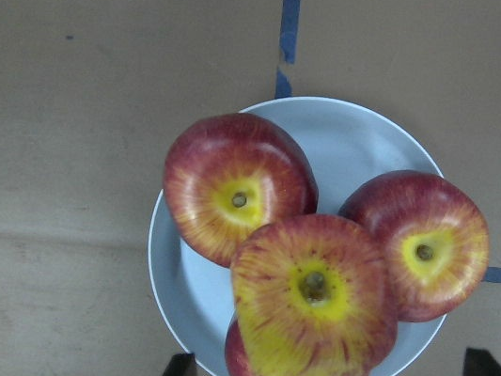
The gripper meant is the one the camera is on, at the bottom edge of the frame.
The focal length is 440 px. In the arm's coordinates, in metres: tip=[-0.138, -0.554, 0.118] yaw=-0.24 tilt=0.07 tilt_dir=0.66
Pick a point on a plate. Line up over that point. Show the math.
Plate: at (351, 143)
Spot straight below the gripper: (327, 362)
Gap right in the picture ≈ 0.027 m
Gap up in the picture ≈ 0.090 m
Picture right, in the arm's axes = (cos(yaw), sin(yaw)) = (cos(-0.24), sin(-0.24)) = (0.971, -0.238)
Picture up, in the arm's axes = (-sin(yaw), cos(yaw)) = (0.238, 0.971)
Move = gap right × picture right + gap up × picture up = 0.027 × (0.971, -0.238) + 0.090 × (0.238, 0.971) = (0.048, 0.081) m
New position = tip + move = (-0.138, -0.554) + (0.048, 0.081) = (-0.090, -0.473) m
Length of the move = √(0.048² + 0.081²) = 0.094 m
Lined up to begin with (within 0.02 m)? 0.094 ≥ 0.02, so no
